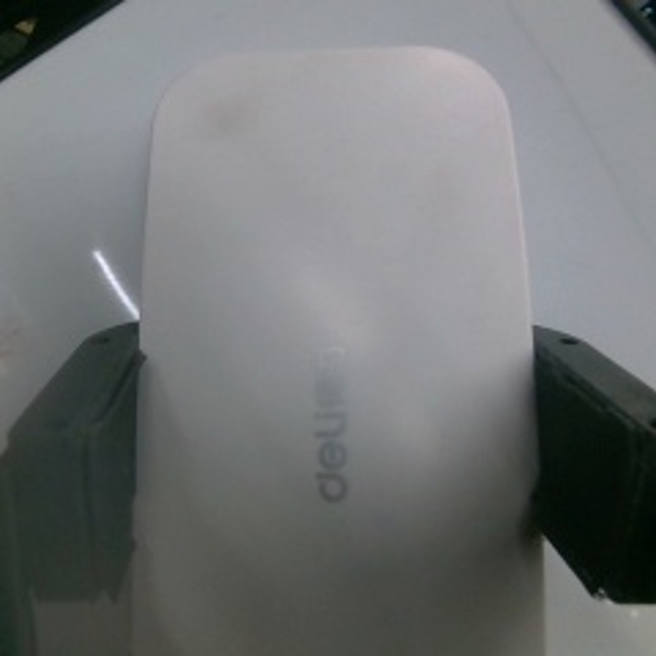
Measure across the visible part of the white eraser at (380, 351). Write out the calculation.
Real size ~ 5.7 cm
Endpoints: (143, 351), (531, 351)
Size in the image = 531 - 143 = 388 px
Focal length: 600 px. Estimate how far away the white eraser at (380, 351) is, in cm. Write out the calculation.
Depth = focal length * real size / size in the image = 600 * 5.7 / 388 = 8.8 cm
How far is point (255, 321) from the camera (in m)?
0.089
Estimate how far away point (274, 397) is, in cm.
8.6
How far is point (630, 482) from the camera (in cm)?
6.7
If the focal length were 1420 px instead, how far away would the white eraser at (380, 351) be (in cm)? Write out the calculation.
Depth = focal length * real size / size in the image = 1420 * 5.7 / 388 = 20.9 cm
